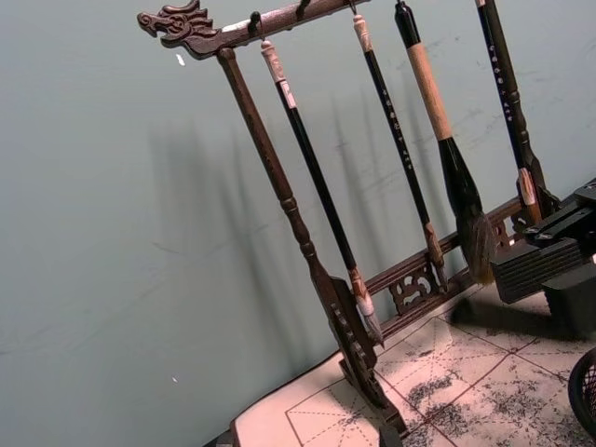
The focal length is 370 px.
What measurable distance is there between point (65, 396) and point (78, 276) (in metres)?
0.114

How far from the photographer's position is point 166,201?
1.180 feet

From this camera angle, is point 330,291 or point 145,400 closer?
point 330,291

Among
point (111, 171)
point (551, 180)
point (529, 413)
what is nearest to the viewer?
point (529, 413)

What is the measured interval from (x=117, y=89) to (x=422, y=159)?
308mm

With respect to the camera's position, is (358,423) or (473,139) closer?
(358,423)

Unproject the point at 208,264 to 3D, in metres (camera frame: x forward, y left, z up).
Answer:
(0.378, 0.092, -0.040)

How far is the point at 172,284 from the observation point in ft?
1.219

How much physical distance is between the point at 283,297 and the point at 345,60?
0.802ft

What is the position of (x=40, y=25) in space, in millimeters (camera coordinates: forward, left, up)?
(281, 199, 155)

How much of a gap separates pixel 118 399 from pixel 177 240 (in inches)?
6.41

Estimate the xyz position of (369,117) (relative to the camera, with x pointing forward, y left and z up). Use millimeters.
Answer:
(380, -75, 112)

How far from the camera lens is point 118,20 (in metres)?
0.295

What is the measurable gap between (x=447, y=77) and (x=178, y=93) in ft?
0.923

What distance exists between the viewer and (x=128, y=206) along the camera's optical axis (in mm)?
350

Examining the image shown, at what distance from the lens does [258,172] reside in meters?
0.373

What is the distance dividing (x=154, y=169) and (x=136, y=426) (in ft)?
0.816

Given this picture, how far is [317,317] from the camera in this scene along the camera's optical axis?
38.4cm

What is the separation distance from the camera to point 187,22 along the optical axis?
22.3 centimetres

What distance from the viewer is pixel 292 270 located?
386 mm

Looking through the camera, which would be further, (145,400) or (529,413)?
(145,400)

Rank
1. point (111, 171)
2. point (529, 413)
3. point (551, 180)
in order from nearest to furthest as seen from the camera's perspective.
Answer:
point (529, 413) → point (111, 171) → point (551, 180)

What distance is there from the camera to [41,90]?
11.55 inches
